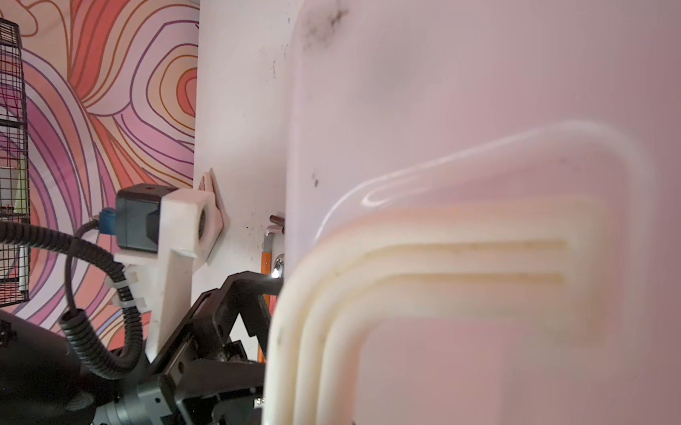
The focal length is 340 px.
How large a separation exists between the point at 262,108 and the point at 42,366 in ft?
1.140

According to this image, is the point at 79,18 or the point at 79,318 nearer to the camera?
the point at 79,318

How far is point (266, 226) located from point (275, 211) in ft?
0.093

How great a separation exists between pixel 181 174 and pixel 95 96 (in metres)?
0.199

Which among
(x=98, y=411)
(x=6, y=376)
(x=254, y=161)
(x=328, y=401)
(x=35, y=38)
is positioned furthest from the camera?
(x=35, y=38)

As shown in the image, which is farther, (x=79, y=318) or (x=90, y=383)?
(x=90, y=383)

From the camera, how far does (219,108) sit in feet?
1.796

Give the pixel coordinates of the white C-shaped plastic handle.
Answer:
(432,254)

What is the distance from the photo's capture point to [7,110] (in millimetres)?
471

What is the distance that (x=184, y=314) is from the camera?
0.620 feet

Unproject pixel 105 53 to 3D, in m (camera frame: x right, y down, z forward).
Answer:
(-0.436, -0.276, 0.585)

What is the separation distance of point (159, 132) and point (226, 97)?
0.753ft

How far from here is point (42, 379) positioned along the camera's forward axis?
0.492ft

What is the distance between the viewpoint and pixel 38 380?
0.148 meters

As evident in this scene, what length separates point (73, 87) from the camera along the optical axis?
1.824 ft

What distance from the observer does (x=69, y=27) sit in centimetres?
54.8

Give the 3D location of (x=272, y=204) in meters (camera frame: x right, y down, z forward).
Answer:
(-0.086, -0.008, 0.404)

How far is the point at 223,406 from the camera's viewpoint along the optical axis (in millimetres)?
147
